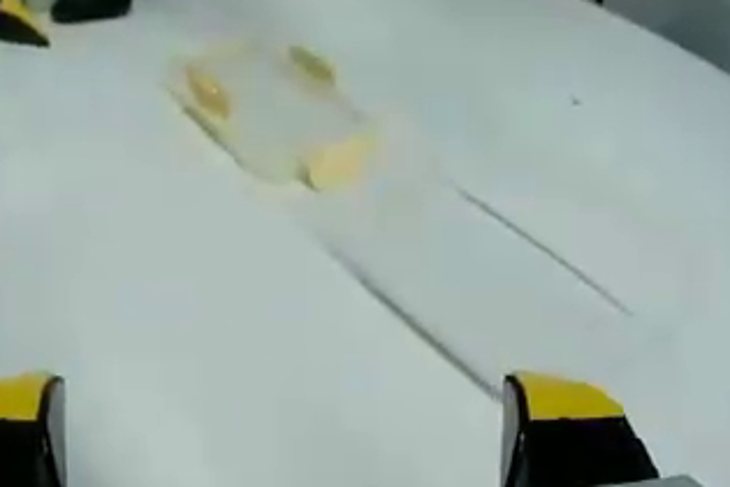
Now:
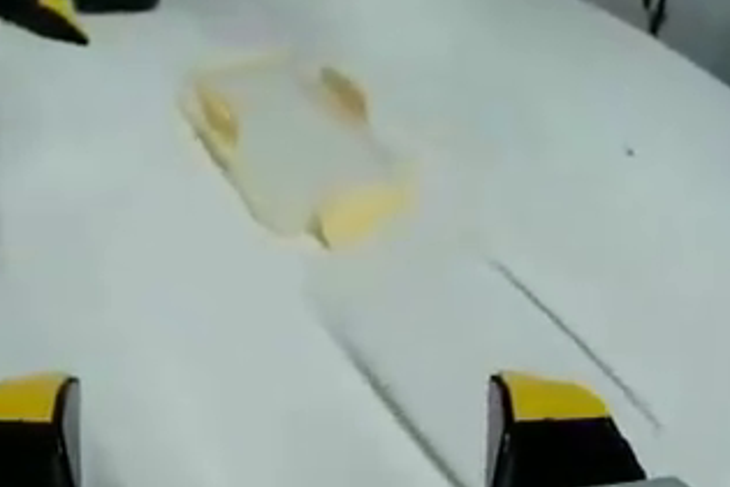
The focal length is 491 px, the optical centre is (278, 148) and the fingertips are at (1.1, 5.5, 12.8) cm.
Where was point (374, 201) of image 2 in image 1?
[354, 152]
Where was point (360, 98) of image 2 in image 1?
[328, 70]
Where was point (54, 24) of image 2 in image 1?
[17, 30]
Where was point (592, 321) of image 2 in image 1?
[569, 238]
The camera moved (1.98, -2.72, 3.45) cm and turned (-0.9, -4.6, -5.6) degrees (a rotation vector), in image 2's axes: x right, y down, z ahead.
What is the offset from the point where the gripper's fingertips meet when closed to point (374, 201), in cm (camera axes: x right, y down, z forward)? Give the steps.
In image 1: (354, 152)
Lens distortion: small
Corrected for the turn = (354, 152) rotated by (0.9, 4.6, 5.6) degrees = (394, 154)
Disparity in y = 154 - 201 = -47 px
Pixels from centre = 154 - 148 = 6 px
Depth = (focal length * move down - pixels from centre * move ahead) / disparity = (491 * (-2.72) - 6 * 3.45) / (-47) = (-1335.52 - 20.7) / (-47) = -1356.22 / (-47) = 28.9 cm
Right of the camera = (x - centre x) * depth / focal length = (374 - 278) * 28.9 / 491 = 5.7 cm
Down from the camera = (y - centre y) * depth / focal length = (201 - 148) * 28.9 / 491 = 3.1 cm
Offset = (right, down, depth) - fingertips = (5.7, 3.1, 28.9) - (1.1, 5.5, 12.8) = (4.6, -2.4, 16.1) cm
Between the fingers? no
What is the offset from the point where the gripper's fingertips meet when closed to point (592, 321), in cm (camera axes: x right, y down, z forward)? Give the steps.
In image 1: (569, 238)
Lens distortion: too large to triangulate
Depth ~ 22.2 cm
Right of the camera ~ 17.6 cm
Down from the camera ~ 9.7 cm
Offset = (right, down, depth) - fingertips = (17.6, 9.7, 22.2) - (1.1, 5.5, 12.8) = (16.5, 4.2, 9.4) cm
Between the fingers? no
